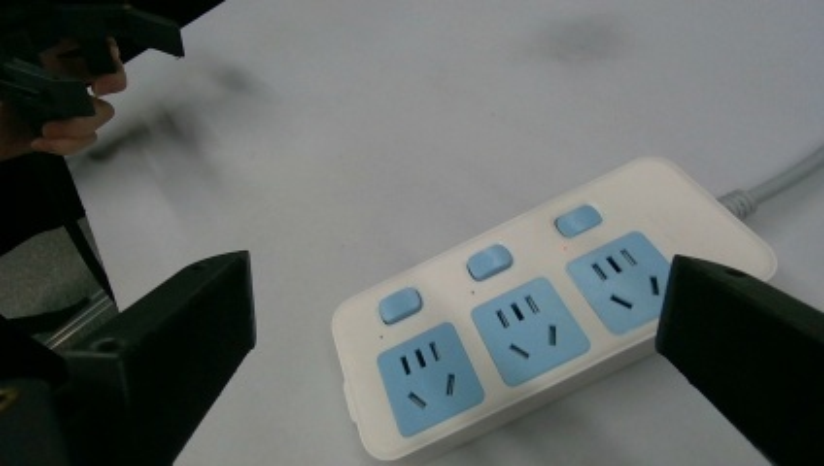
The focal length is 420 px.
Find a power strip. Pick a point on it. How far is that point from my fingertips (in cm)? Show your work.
Where the fingertips would meet: pixel (444, 257), depth ≈ 11.2 cm
Power strip: pixel (519, 315), depth ≈ 16.3 cm
Forward = object depth - fingertip depth = 16.3 - 11.2 = 5.1 cm
Right of the fingertips ≈ 3.3 cm
Down from the fingertips ≈ 2.5 cm
Total distance = sqrt(forward^2 + right^2 + down^2) = sqrt(5.1^2 + 3.3^2 + 2.5^2) = 6.6 cm
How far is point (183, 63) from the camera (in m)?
0.454
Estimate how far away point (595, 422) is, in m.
0.162
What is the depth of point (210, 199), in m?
0.308
